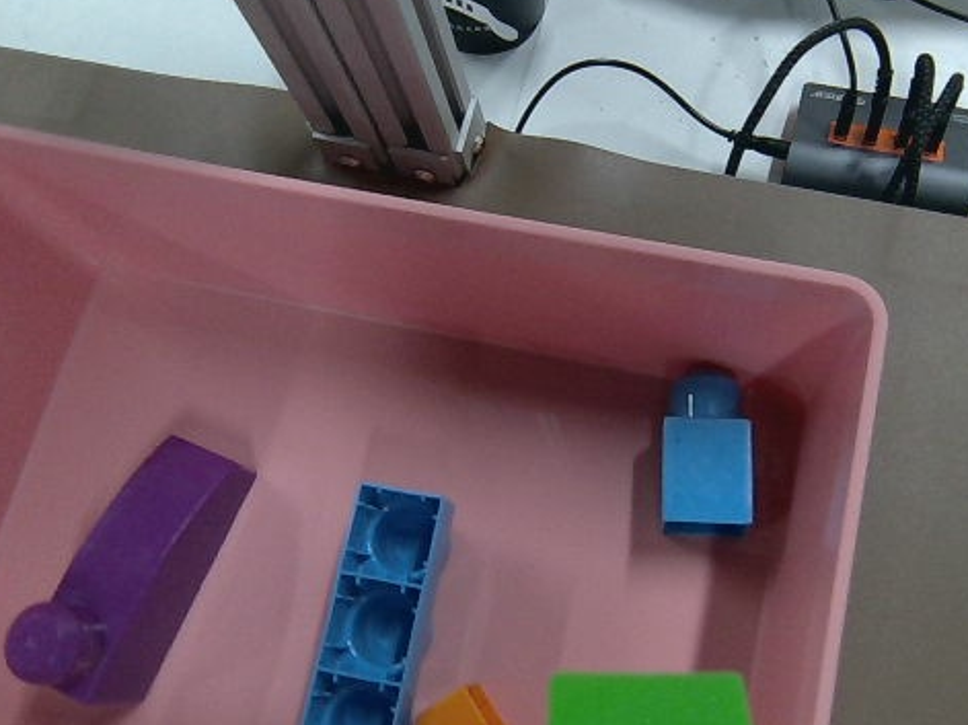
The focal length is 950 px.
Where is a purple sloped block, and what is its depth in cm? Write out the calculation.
Pixel: (95, 643)
Edges: (63, 690), (189, 441)
Size in the image = √((189 − 63)² + (690 − 441)²) = 279 px
Real size ≈ 9.6 cm
Distance from the camera = focal length × real size / size in the image = 950 × 9.6 / 279 = 32.7 cm
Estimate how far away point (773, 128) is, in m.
0.528
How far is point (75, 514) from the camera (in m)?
0.383
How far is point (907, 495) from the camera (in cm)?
35.6
